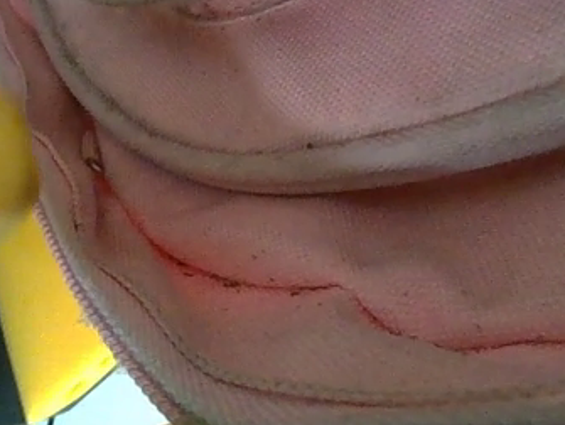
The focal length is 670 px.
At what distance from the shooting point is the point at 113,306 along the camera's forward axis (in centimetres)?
8.7

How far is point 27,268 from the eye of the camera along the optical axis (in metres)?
0.150

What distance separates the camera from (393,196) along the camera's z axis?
0.085 metres

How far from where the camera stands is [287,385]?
0.239ft

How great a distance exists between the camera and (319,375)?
0.073 m

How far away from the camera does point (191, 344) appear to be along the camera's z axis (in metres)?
0.081

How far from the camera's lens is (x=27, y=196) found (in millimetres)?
73

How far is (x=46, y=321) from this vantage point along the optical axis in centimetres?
15.2

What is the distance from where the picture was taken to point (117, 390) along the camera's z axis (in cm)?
28.9
